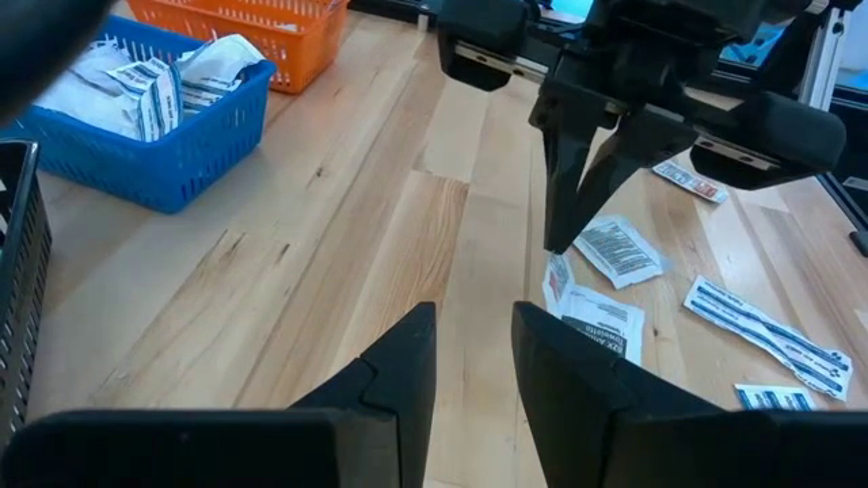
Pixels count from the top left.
> How far to the side of the end effector does the white blue-printed bandage packet at pixel 761,397 lie? In millimeters, please.
165 millimeters to the right
> in gripper frame, up/down to the white blue-printed bandage packet at pixel 761,397? In millimeters, please.
100 millimeters down
> Going 140 millimeters along the direction the fingers point: short of the white blue-printed bandage packet at pixel 761,397 still? Return a boolean.
false
